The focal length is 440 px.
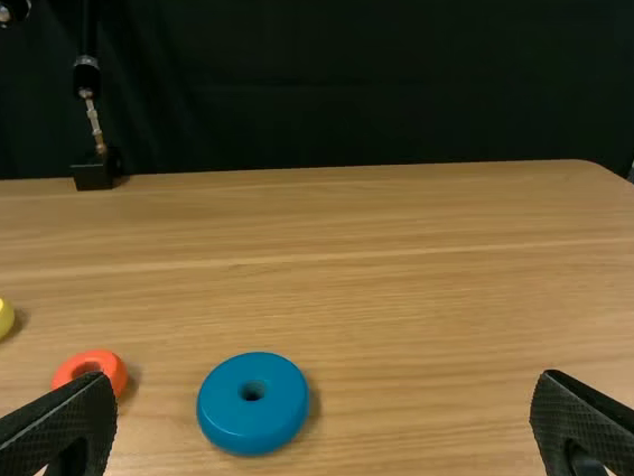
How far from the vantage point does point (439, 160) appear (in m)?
0.75

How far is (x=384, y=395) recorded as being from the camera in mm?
281

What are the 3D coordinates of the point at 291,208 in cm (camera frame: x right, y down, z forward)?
(-2.9, -3.4, 51.2)

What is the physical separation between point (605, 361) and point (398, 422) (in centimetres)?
16.2

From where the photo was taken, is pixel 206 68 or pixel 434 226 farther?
pixel 206 68

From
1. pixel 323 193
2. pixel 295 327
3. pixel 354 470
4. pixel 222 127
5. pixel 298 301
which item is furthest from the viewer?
pixel 222 127

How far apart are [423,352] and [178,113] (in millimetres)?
547

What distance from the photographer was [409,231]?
465 mm

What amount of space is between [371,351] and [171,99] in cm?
53.1

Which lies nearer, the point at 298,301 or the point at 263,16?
the point at 298,301

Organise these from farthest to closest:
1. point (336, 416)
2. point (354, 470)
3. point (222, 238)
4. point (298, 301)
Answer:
point (222, 238)
point (298, 301)
point (336, 416)
point (354, 470)

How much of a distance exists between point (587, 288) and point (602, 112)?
49.0 centimetres

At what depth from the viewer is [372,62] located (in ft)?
2.15

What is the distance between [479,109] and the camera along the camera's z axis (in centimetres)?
70.3

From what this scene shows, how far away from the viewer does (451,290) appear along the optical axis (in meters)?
0.38

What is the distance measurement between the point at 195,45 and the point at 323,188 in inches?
11.65

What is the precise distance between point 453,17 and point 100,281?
587 millimetres

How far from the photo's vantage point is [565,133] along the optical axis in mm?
734

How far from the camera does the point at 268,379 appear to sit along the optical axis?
26.9cm

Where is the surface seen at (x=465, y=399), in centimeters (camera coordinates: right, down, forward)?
(9.6, 10.4, 27.8)

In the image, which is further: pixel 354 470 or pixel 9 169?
pixel 9 169

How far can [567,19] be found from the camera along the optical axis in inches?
25.20

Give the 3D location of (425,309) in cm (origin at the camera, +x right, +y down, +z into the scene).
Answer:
(8.8, 5.8, 35.3)
